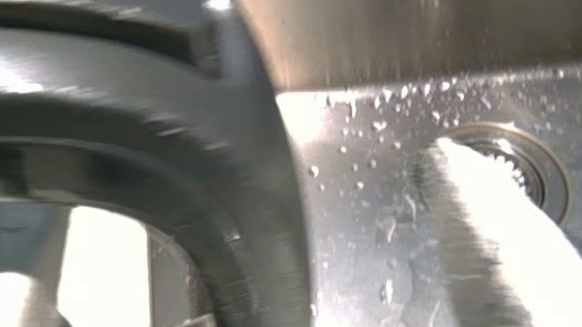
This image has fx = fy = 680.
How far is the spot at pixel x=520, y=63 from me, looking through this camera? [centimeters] 61.7 cm.
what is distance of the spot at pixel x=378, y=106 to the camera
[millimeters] 613 mm.
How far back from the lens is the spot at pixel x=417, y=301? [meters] 0.526 m.
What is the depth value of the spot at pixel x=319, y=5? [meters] 0.524 m.
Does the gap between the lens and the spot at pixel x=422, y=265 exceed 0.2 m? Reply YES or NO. YES.
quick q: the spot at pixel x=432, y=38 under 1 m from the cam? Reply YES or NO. YES.
